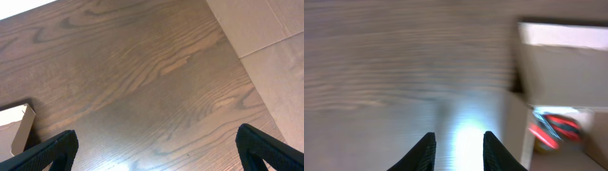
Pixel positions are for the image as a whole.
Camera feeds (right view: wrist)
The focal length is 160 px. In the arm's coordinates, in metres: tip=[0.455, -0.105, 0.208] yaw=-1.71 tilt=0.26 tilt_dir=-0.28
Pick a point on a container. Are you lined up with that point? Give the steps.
Container: pixel (555, 71)
Going straight down, the gripper lands at: (452, 81)
Offset right in the picture: about 0.181 m
Offset up in the picture: about 0.026 m
Picture right, in the arm's axes = (cos(yaw), sin(yaw)) = (cos(-1.71), sin(-1.71)) = (-0.139, -0.990)
Picture up, in the arm's axes = (-sin(yaw), cos(yaw)) = (0.990, -0.139)
Move = offset right * picture right + offset up * picture up = 0.181 * (-0.139, -0.990) + 0.026 * (0.990, -0.139) = (0.001, -0.183) m
Goal = tip + move = (0.455, -0.105) + (0.001, -0.183) = (0.456, -0.288) m
Distance to move = sqrt(0.001^2 + (-0.183)^2) = 0.183 m
Lined up (within 0.02 m)? 0.183 >= 0.02, so no
